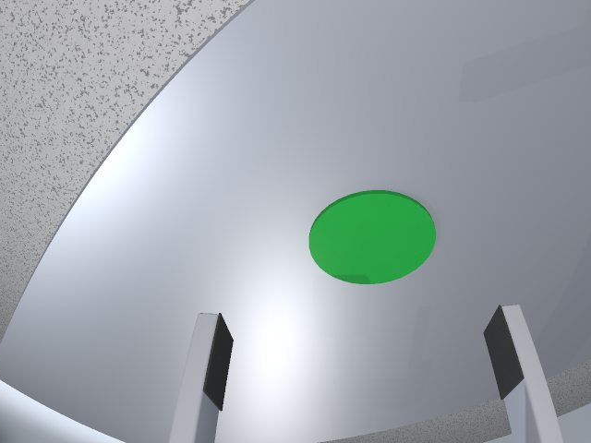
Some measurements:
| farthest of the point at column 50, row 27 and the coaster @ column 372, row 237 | The point at column 50, row 27 |
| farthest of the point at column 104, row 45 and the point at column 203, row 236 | The point at column 104, row 45 |
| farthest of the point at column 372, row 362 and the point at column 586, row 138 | The point at column 372, row 362 |
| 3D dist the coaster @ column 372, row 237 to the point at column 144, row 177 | 172 mm |
